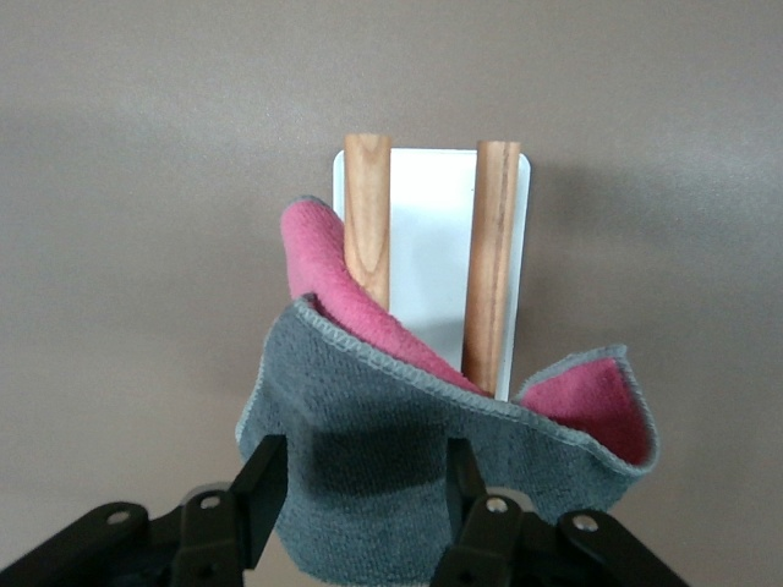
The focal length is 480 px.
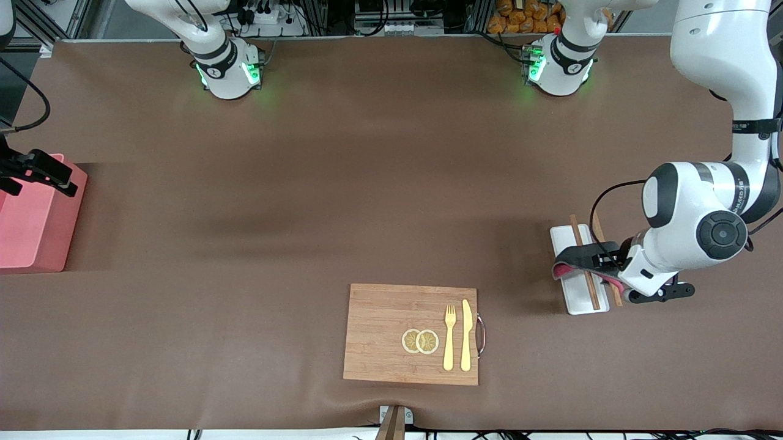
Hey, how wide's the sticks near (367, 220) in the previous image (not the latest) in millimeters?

14 mm

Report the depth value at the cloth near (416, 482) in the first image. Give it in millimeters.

157 mm

